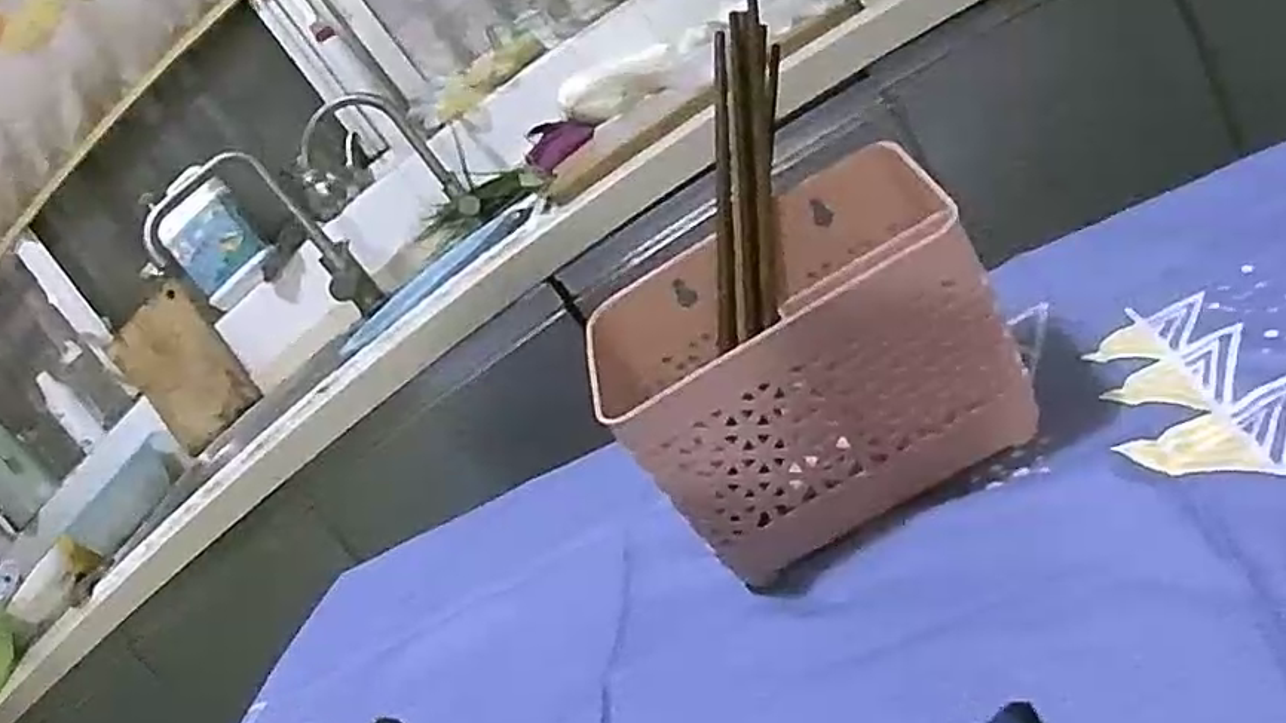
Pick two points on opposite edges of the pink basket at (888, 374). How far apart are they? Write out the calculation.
True size ≈ 15.7 cm
Edges: (637, 460), (985, 273)
Apparent size = √((985 - 637)² + (460 - 273)²) = 395 px
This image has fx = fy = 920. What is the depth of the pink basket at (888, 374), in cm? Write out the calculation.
Distance = focal length × true size / apparent size = 920 × 15.7 / 395 = 36.6 cm
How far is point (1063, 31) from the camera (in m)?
0.812
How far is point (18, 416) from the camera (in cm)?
145.4
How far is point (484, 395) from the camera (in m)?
0.933
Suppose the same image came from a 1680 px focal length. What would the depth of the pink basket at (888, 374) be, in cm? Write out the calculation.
Distance = focal length × true size / apparent size = 1680 × 15.7 / 395 = 66.8 cm
